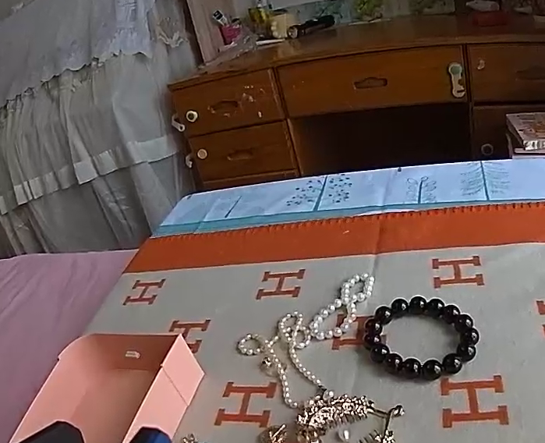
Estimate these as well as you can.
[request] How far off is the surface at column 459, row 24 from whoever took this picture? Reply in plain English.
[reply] The distance from the camera to the surface at column 459, row 24 comes out to 121.5 cm.
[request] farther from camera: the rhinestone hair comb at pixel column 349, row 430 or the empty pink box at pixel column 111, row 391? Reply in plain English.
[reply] Of the pair the rhinestone hair comb at pixel column 349, row 430 and the empty pink box at pixel column 111, row 391, the one farther out is the empty pink box.
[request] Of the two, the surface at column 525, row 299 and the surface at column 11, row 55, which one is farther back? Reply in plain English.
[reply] Of the pair the surface at column 525, row 299 and the surface at column 11, row 55, the one farther out is the surface at column 11, row 55.
